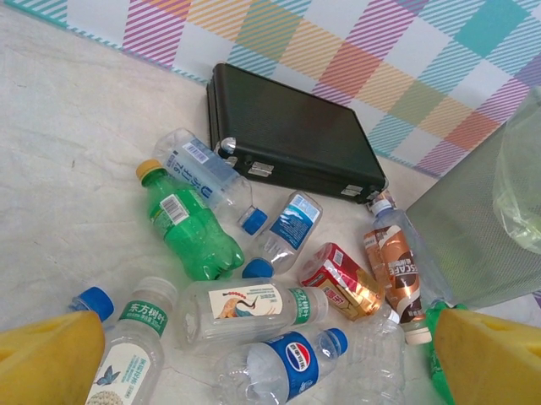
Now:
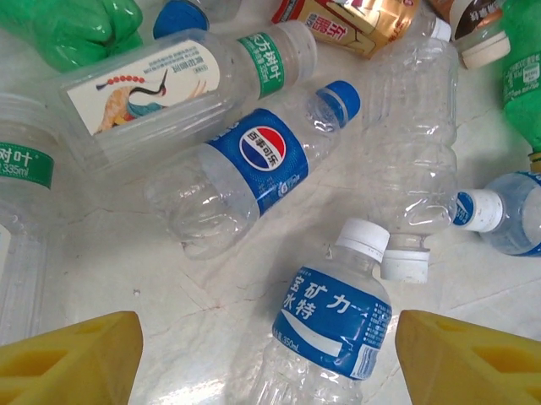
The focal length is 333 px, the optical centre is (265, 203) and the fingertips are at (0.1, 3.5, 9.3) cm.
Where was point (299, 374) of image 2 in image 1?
out of view
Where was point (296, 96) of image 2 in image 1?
[313, 330]
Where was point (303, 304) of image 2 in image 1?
out of view
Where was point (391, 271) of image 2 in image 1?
out of view
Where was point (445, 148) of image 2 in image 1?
[399, 390]
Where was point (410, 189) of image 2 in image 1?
out of view
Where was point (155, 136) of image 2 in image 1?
[241, 330]
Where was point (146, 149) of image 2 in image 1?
[233, 336]
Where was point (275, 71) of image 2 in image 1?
[306, 312]
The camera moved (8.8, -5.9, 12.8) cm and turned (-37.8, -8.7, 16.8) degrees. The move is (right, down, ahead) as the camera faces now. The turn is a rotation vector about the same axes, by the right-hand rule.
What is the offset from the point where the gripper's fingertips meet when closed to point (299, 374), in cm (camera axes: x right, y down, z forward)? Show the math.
Match in image 1: out of view, so can't triangulate
Estimated depth ≈ 18.6 cm
Right of the camera = (x - centre x) × depth / focal length = (299 - 265) × 18.6 / 333 = 1.9 cm
Down from the camera = (y - centre y) × depth / focal length = (374 - 203) × 18.6 / 333 = 9.6 cm
From the fingertips = (right, down, depth) - fingertips = (1.9, 9.6, 18.6) - (0.1, 3.5, 9.3) = (1.8, 6.1, 9.3) cm
Between the fingers? no
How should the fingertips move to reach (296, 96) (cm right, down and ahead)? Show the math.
Match in image 1: (313, 330)
Lens distortion: small
Corrected for the turn = (313, 330) rotated by (37.8, 8.7, -16.8) degrees = (369, 77)
Shift in x = 369 - 296 = 73 px
Pixels from centre = 369 - 265 = 104 px
Depth = (focal length × move right - pixels from centre × move ahead) / shift = (333 × 8.8 - 104 × 12.8) / 73 = (2930.4 - 1331.2) / 73 = 1599.2 / 73 = 21.9 cm
Right of the camera = (x - centre x) × depth / focal length = (296 - 265) × 21.9 / 333 = 2.0 cm
Down from the camera = (y - centre y) × depth / focal length = (96 - 203) × 21.9 / 333 = -7.0 cm
From the fingertips = (right, down, depth) - fingertips = (2.0, -7.0, 21.9) - (0.1, 3.5, 9.3) = (1.9, -10.5, 12.6) cm
Between the fingers? no
